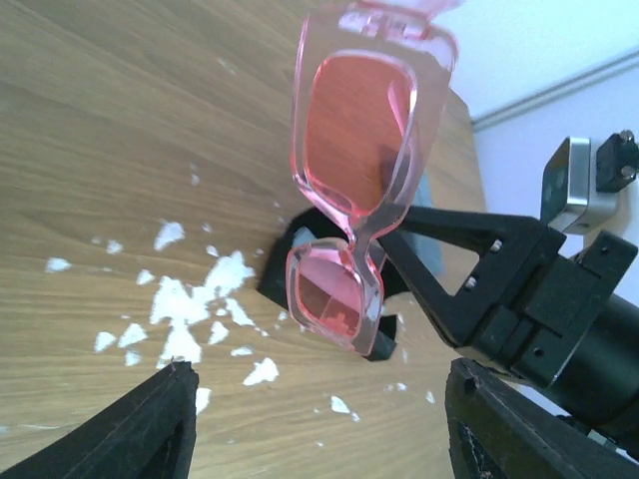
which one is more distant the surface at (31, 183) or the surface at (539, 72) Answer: The surface at (539, 72)
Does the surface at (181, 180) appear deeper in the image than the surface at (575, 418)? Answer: Yep
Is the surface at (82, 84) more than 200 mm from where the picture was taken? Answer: Yep
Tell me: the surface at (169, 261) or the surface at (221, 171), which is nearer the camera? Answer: The surface at (169, 261)
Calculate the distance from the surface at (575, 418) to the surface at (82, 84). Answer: 338 mm
